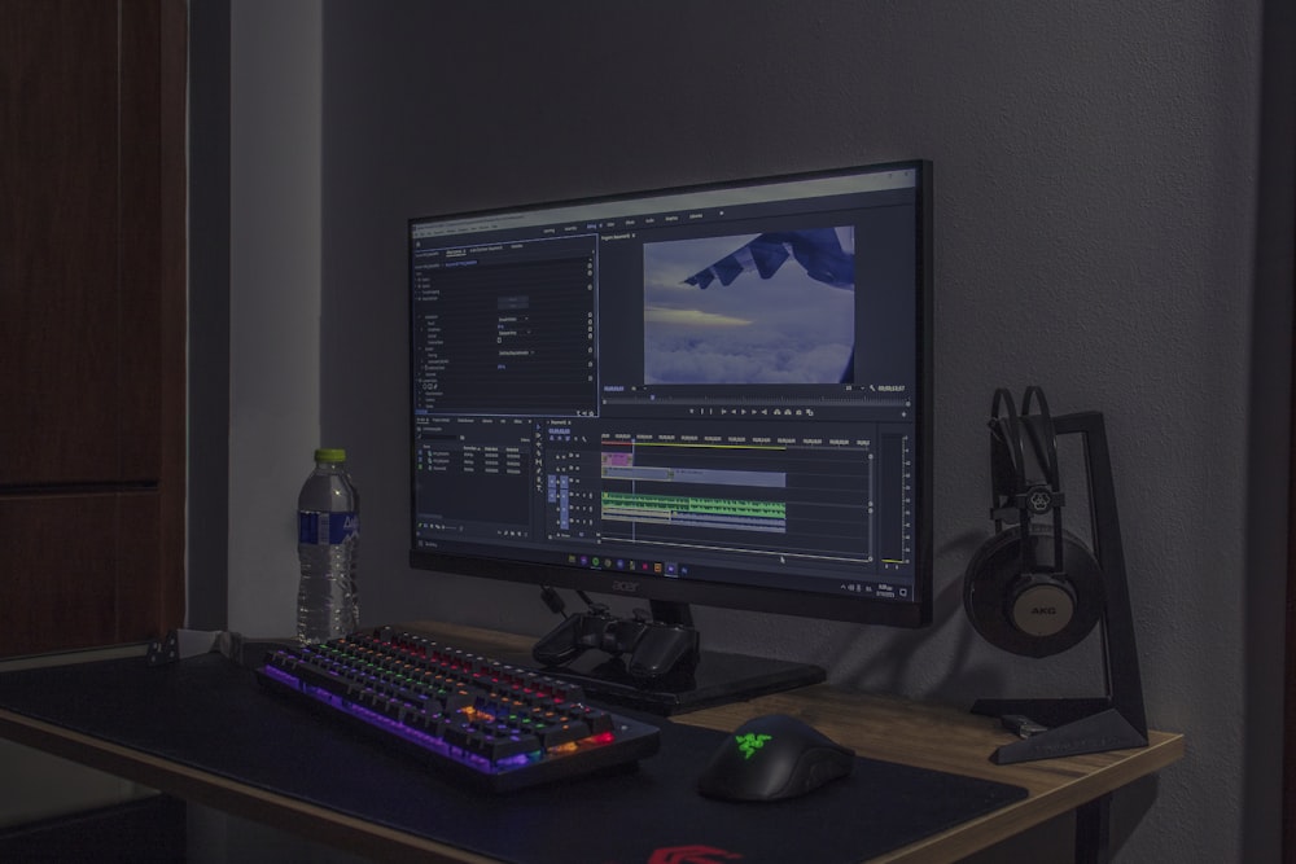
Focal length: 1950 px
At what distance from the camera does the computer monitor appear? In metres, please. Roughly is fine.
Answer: 1.7 m
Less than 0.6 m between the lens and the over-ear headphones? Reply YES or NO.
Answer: NO
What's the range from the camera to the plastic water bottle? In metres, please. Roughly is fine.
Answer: 2.2 m
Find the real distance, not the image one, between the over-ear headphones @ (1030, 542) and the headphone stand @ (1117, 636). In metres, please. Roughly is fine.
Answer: 0.1 m
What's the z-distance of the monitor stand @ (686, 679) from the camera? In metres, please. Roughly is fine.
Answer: 1.7 m
